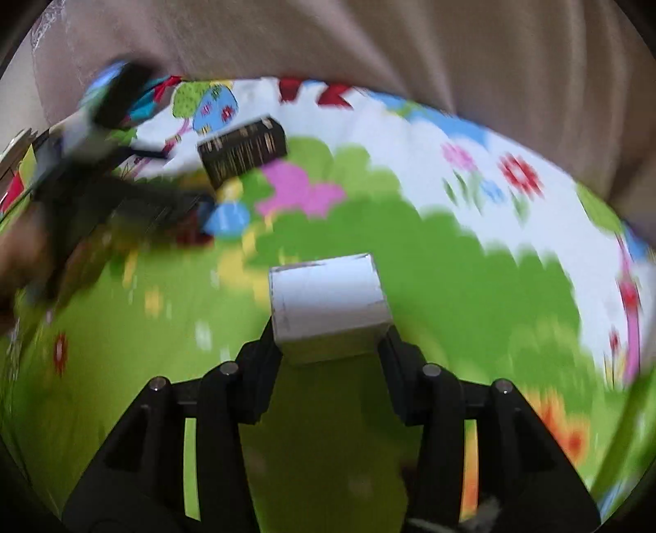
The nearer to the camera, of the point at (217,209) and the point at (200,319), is the point at (200,319).
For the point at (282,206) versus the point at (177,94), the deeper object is the point at (177,94).
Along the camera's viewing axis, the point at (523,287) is 5.2 inches out.
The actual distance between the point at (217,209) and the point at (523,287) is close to 9.2 inches.
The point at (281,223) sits 6.9 inches from the camera.
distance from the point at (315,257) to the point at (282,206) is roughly 2.2 inches
